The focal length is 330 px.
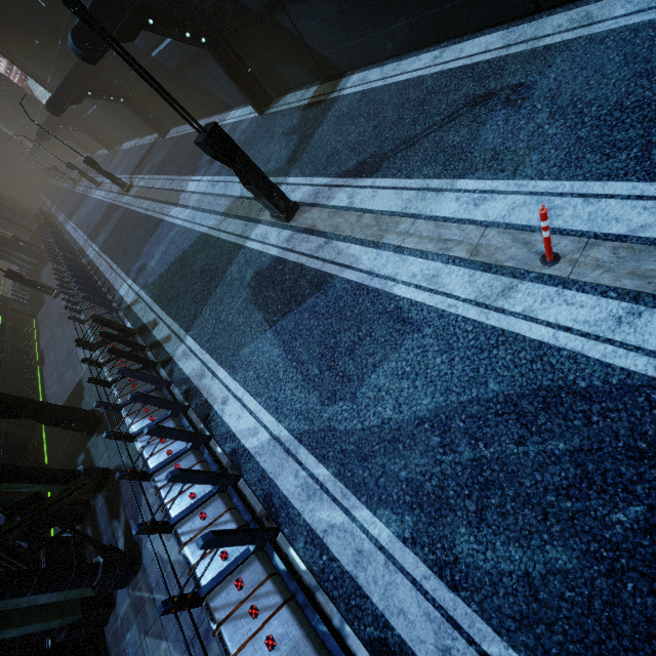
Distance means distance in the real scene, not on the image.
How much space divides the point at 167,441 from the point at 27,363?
15153mm

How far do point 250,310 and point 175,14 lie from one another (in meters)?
9.29

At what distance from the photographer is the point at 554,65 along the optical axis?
5320 mm

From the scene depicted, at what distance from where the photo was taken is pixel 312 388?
5.46 meters

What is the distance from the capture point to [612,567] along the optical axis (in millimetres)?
2779

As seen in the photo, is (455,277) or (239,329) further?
(239,329)

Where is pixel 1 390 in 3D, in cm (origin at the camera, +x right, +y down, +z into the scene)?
(-1279, 243, 1285)

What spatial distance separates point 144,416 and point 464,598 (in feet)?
21.6

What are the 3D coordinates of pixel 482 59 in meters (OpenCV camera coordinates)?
(3.00, -5.21, 6.38)

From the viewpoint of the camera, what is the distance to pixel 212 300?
8.59m

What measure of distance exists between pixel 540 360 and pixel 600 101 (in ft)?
12.8

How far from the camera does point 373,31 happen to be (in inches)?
314

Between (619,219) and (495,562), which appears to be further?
(619,219)

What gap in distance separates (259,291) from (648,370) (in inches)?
256

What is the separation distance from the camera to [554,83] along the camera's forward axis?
5168 millimetres

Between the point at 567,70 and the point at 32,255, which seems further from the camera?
the point at 32,255

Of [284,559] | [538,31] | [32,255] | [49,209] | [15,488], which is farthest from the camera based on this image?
[49,209]

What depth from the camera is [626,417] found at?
122 inches

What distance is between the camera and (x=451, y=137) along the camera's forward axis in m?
5.98

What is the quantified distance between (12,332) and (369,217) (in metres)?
21.6

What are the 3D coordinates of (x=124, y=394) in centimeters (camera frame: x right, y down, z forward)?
(-486, 158, 784)

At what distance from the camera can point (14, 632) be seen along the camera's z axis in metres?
4.96

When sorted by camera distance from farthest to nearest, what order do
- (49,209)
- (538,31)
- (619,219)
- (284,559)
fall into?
(49,209) → (538,31) → (284,559) → (619,219)
